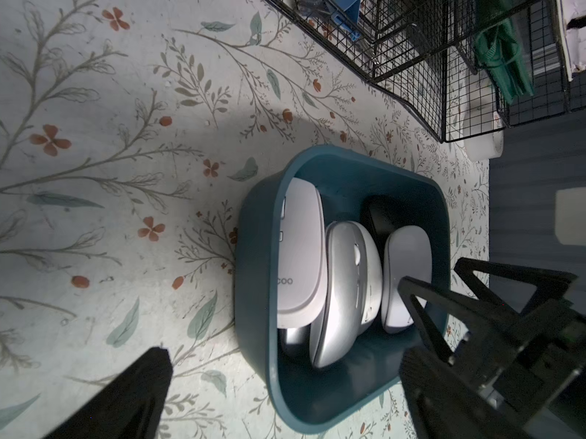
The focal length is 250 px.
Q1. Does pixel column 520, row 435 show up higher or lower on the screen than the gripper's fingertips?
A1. Lower.

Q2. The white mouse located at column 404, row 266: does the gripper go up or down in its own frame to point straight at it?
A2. Down.

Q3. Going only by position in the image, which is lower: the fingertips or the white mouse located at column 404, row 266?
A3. The fingertips.

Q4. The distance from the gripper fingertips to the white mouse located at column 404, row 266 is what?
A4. 19.1 cm.

